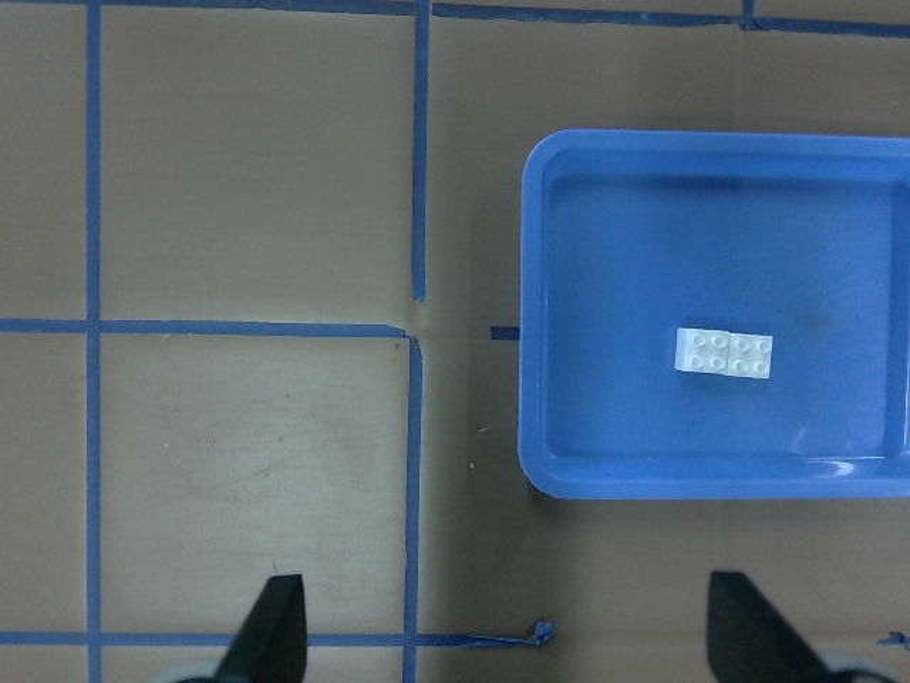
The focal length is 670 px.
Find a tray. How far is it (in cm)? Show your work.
Pixel: (541, 285)
Opposite edges: (713, 133), (713, 498)
Size in the image = 498 - 133 = 365 px
Physical size ≈ 25.9 cm
Distance = focal length × physical size / size in the image = 670 × 25.9 / 365 = 47.5 cm
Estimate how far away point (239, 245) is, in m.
0.484
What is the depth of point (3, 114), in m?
0.465
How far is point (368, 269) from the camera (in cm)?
48.9
